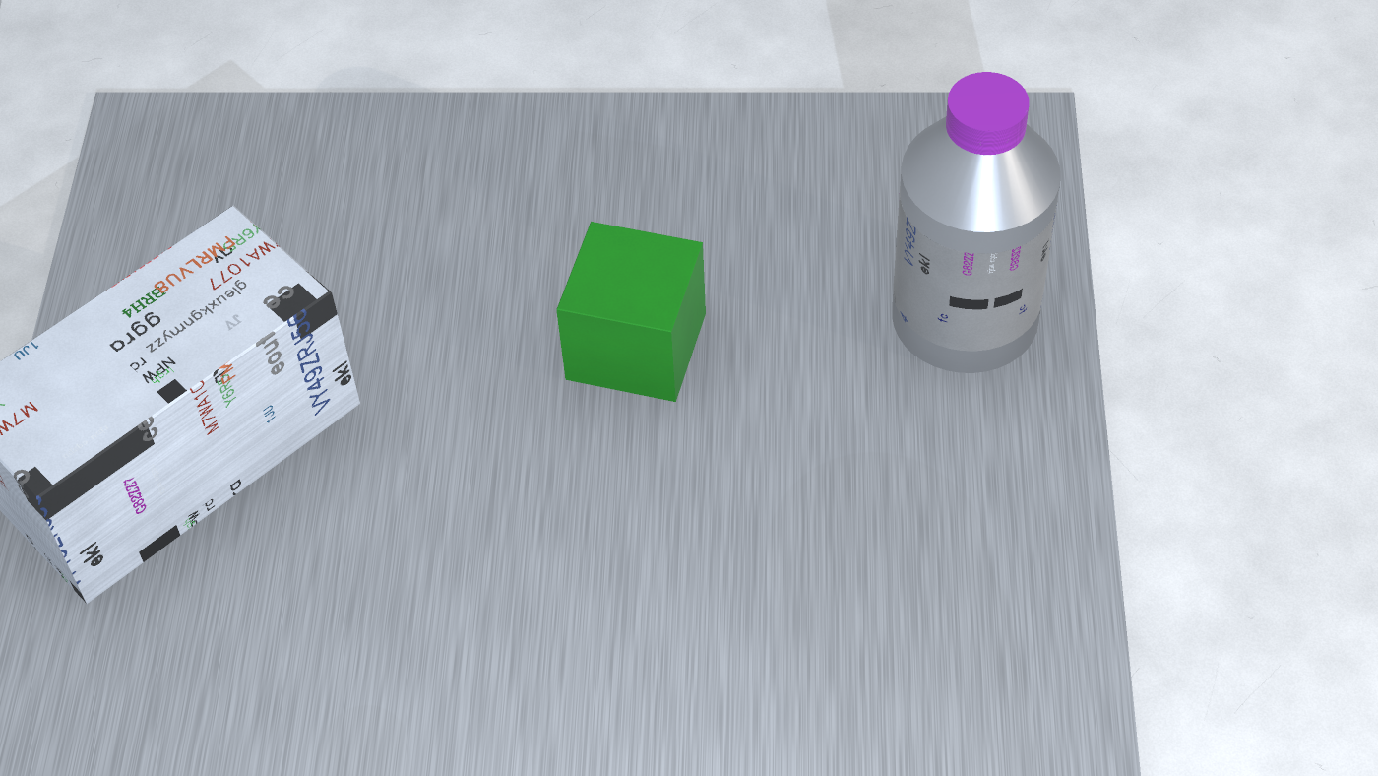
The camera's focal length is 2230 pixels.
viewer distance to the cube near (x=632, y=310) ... 87.4 centimetres
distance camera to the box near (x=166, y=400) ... 82.2 centimetres
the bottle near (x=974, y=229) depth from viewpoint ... 83.7 centimetres
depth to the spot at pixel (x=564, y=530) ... 87.0 centimetres
